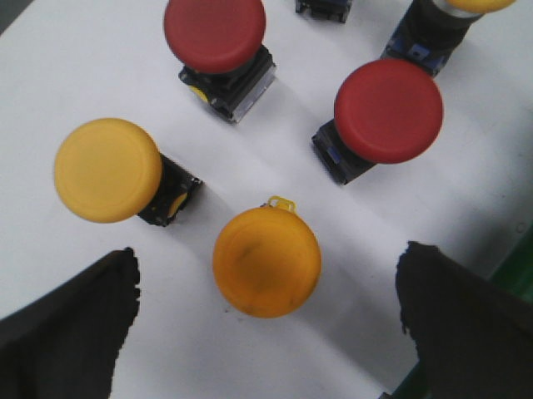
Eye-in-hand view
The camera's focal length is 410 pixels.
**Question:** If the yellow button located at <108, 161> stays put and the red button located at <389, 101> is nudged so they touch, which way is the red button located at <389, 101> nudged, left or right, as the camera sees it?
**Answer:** left

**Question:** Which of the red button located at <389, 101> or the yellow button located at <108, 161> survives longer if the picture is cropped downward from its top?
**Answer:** the yellow button

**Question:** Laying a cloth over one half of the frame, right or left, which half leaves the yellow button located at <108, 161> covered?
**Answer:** left

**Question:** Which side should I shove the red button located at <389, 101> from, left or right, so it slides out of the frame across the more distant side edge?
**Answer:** right

